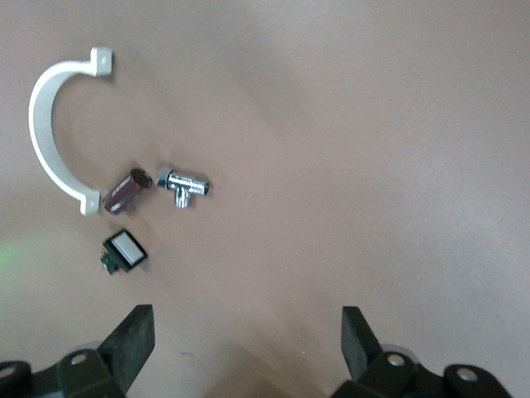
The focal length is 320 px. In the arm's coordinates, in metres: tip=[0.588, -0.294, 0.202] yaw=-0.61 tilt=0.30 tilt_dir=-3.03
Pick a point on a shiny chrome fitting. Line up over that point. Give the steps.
Shiny chrome fitting: pixel (184, 186)
Spot straight below the gripper: (300, 206)
Error right in the image ≈ -0.129 m
Error up in the image ≈ 0.024 m
Image right, in the arm's axes = (cos(yaw), sin(yaw)) = (cos(-0.61), sin(-0.61)) = (0.820, -0.573)
Image up, in the arm's axes = (-sin(yaw), cos(yaw)) = (0.573, 0.820)
Move = error right · image right + error up · image up = -0.129 · (0.820, -0.573) + 0.024 · (0.573, 0.820) = (-0.092, 0.094) m
Target = tip + move = (0.588, -0.294) + (-0.092, 0.094) = (0.496, -0.200) m
Length of the move = √((-0.092)² + 0.094²) = 0.132 m
Lined up before moving (within 0.02 m)? 0.132 ≥ 0.02, so no
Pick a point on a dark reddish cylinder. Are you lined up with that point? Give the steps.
Dark reddish cylinder: pixel (124, 191)
Spot straight below the gripper: (300, 206)
Error right in the image ≈ -0.204 m
Error up in the image ≈ 0.016 m
Image right, in the arm's axes = (cos(yaw), sin(yaw)) = (cos(-0.61), sin(-0.61)) = (0.820, -0.573)
Image up, in the arm's axes = (-sin(yaw), cos(yaw)) = (0.573, 0.820)
Move = error right · image right + error up · image up = -0.204 · (0.820, -0.573) + 0.016 · (0.573, 0.820) = (-0.158, 0.130) m
Target = tip + move = (0.588, -0.294) + (-0.158, 0.130) = (0.430, -0.164) m
Length of the move = √((-0.158)² + 0.130²) = 0.205 m
Lined up (within 0.02 m)? 0.205 ≥ 0.02, so no
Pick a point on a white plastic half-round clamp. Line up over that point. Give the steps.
White plastic half-round clamp: pixel (42, 124)
Spot straight below the gripper: (300, 206)
Error right in the image ≈ -0.320 m
Error up in the image ≈ 0.093 m
Image right, in the arm's axes = (cos(yaw), sin(yaw)) = (cos(-0.61), sin(-0.61)) = (0.820, -0.573)
Image up, in the arm's axes = (-sin(yaw), cos(yaw)) = (0.573, 0.820)
Move = error right · image right + error up · image up = -0.320 · (0.820, -0.573) + 0.093 · (0.573, 0.820) = (-0.209, 0.260) m
Target = tip + move = (0.588, -0.294) + (-0.209, 0.260) = (0.379, -0.034) m
Length of the move = √((-0.209)² + 0.260²) = 0.334 m
Lined up before moving (within 0.02 m)? 0.334 ≥ 0.02, so no
